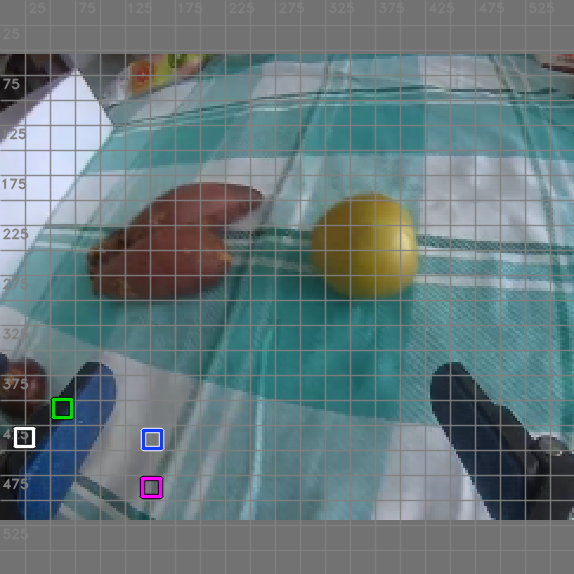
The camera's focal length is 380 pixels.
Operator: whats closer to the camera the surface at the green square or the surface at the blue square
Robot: the surface at the green square
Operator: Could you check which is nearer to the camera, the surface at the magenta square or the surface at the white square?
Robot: the surface at the white square
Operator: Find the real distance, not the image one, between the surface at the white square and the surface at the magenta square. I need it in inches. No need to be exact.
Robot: approx. 4 inches
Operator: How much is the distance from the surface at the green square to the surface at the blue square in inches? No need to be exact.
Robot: approx. 4 inches
